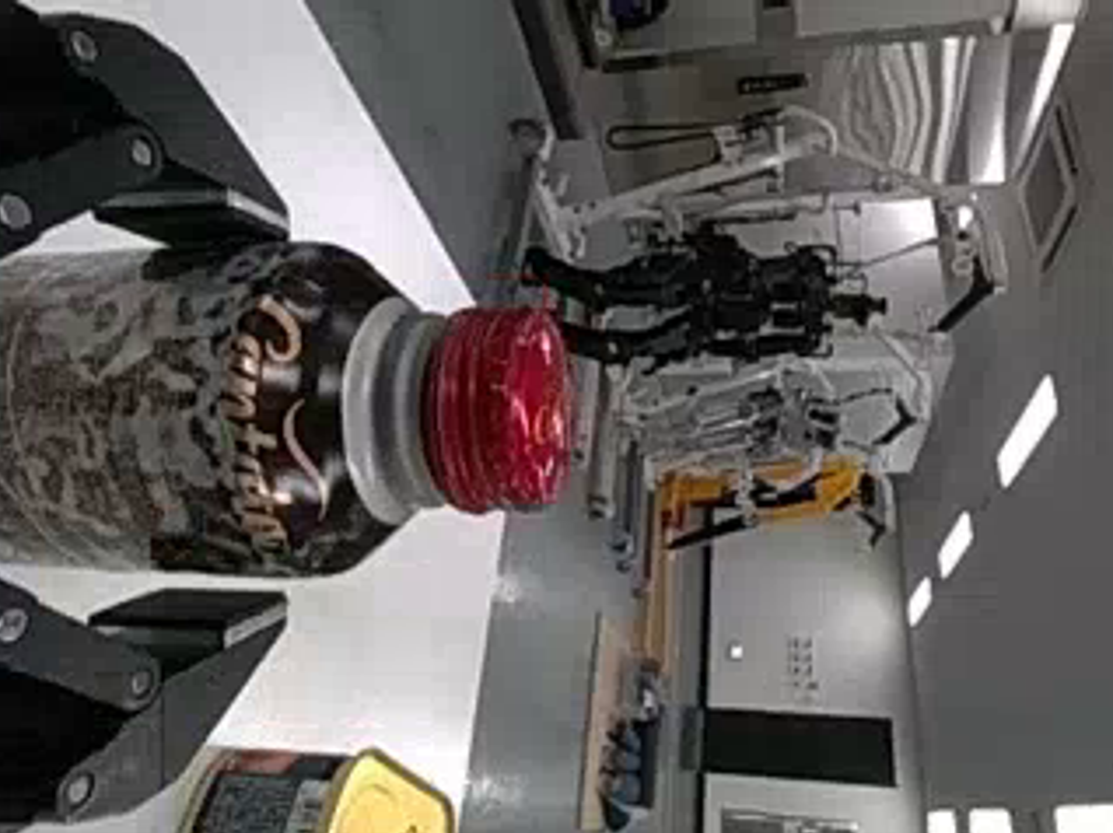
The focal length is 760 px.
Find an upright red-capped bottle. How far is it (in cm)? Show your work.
Position in the image: (512, 414)
Endpoints: (274, 250), (274, 575)
Size in pixels = 575 - 250 = 325 px
Real size ≈ 6.1 cm
Depth = focal length × real size / size in pixels = 760 × 6.1 / 325 = 14.3 cm
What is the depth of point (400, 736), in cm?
37.1
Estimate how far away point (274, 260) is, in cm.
13.9
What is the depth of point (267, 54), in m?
0.283
